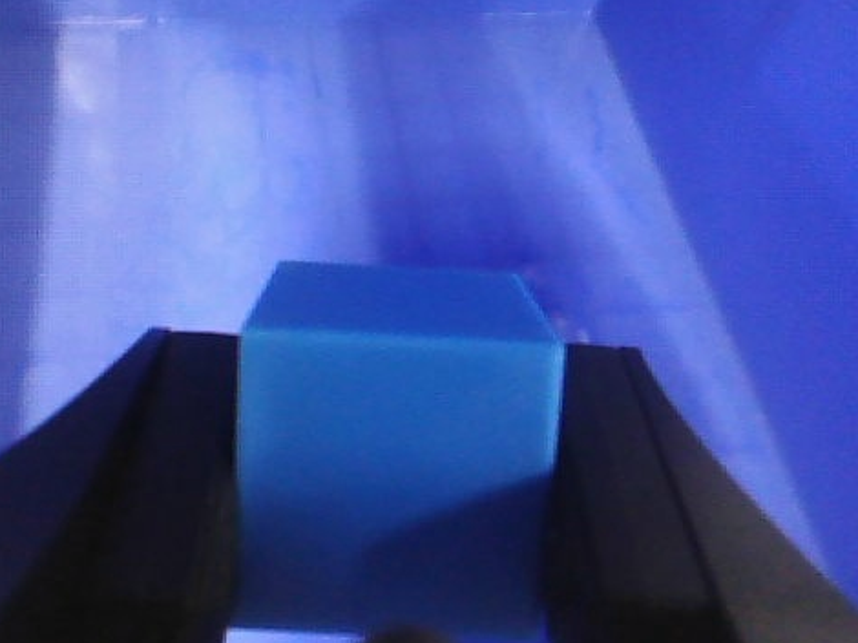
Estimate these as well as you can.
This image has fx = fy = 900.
Operator: Pushing the big blue bin at (639,61) leftward: does that bring it nearer the image centre?
Robot: Yes.
Operator: Would turning the camera right swing it away from or toward the big blue bin at (639,61)?
Robot: Toward.
